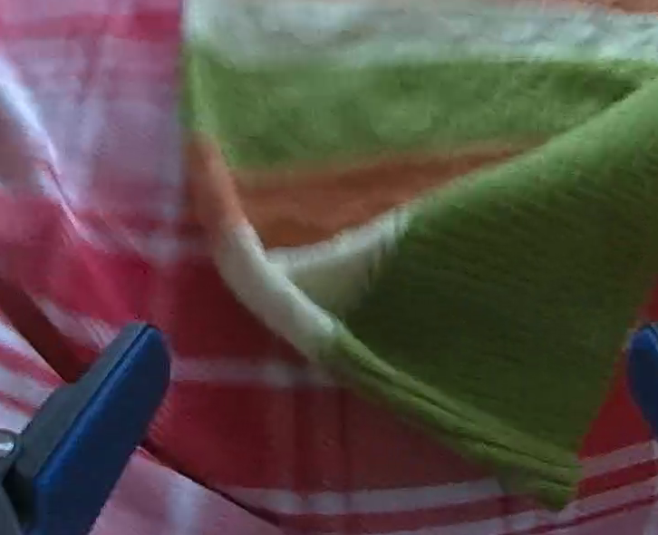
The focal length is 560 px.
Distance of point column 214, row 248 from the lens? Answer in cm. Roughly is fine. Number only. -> 17
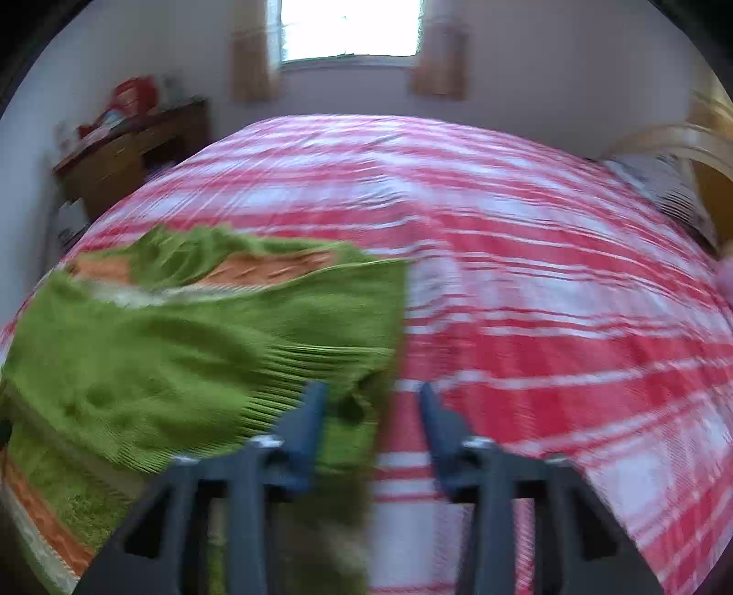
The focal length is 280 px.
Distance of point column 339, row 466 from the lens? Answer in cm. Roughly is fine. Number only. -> 11
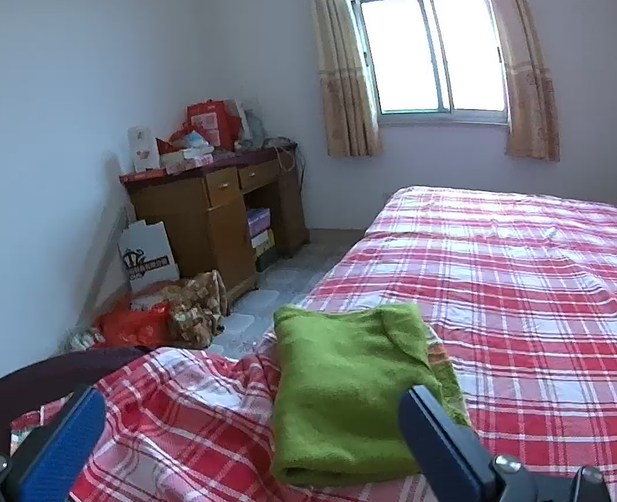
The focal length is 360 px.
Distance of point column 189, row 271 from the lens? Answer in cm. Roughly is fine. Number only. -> 181
